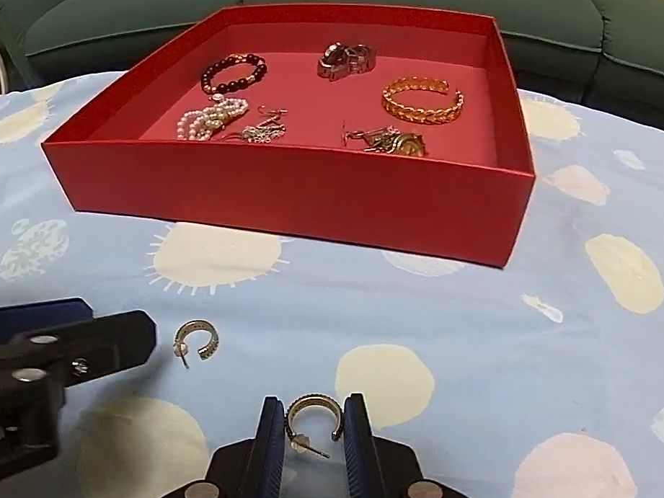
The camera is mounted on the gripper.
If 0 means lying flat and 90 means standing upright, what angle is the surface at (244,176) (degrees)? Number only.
89

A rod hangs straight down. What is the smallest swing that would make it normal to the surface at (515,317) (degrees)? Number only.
0

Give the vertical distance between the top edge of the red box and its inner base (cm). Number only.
5

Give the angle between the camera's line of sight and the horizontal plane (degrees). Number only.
45

